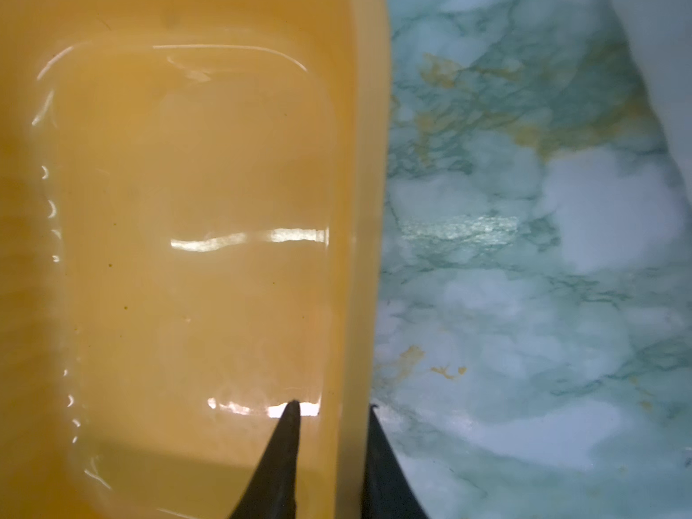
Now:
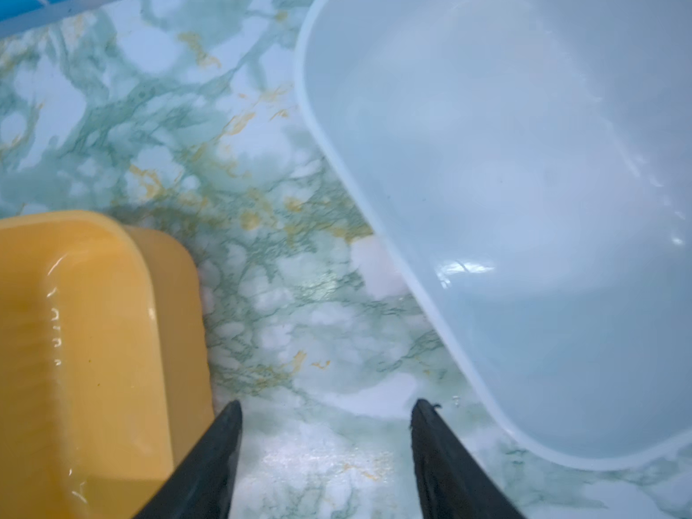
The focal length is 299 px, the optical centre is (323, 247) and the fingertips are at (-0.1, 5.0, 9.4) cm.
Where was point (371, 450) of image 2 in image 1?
[514, 508]
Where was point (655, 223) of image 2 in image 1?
out of view
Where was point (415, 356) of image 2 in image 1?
[630, 376]
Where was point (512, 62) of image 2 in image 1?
out of view
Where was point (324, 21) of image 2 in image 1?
out of view
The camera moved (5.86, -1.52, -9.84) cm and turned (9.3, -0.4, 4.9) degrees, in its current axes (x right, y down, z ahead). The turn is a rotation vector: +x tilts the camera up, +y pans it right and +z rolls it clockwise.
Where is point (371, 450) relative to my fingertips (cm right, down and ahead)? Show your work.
In image 1: (514, 508)
Lens distortion: small
With the camera's turn undone = (514, 508) rotated by (-9.3, 0.4, -4.9) degrees = (579, 588)
Disparity in x = 579 − 371 = 208 px
Pixels from centre = 579 − 323 = 256 px
Depth = (focal length × move right − pixels from centre × move ahead) / disparity = (299 × 5.86 − 256 × (-9.84)) / 208 = (1752.14 − (-2519.04)) / 208 = 4271.18 / 208 = 20.5 cm
Right of the camera ≈ 3.3 cm
Down from the camera ≈ 13.1 cm
Offset = (right, down, depth) − fingertips = (3.3, 13.1, 20.5) − (-0.1, 5.0, 9.4) = (3.4, 8.1, 11.1) cm
Would closing now pinch that exact spot? no
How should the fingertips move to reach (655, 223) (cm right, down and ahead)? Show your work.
In image 1: out of view, so can't triangulate
Depth ≈ 17.7 cm
Right of the camera = (x − centre x) × depth / focal length = (655 − 323) × 17.7 / 299 = 19.7 cm
Down from the camera = (y − centre y) × depth / focal length = (223 − 247) × 17.7 / 299 = -1.4 cm
Offset = (right, down, depth) − fingertips = (19.7, -1.4, 17.7) − (-0.1, 5.0, 9.4) = (19.8, -6.4, 8.3) cm
Would closing now pinch that exact spot? no
